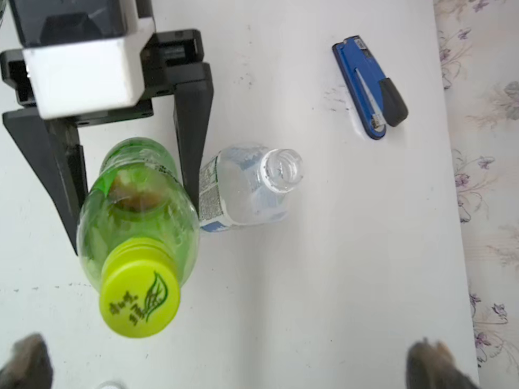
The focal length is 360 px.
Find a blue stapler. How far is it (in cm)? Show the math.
Pixel: (378, 102)
Edges: (344, 40), (389, 125)
Size in the image = sqrt((389 - 344)^2 + (125 - 40)^2) = 96 px
Actual size: about 14.2 cm
Depth = focal length * actual size / size in the image = 360 * 14.2 / 96 = 53.2 cm
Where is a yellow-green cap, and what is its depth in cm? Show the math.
Pixel: (139, 299)
Edges: (101, 287), (179, 287)
Size in the image = 179 - 101 = 78 px
Actual size: about 2.7 cm
Depth = focal length * actual size / size in the image = 360 * 2.7 / 78 = 12.5 cm
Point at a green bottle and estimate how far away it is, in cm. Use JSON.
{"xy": [139, 233], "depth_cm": 14.7}
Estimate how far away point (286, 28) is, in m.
0.551
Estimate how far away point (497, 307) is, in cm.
55.5
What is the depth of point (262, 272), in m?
0.435
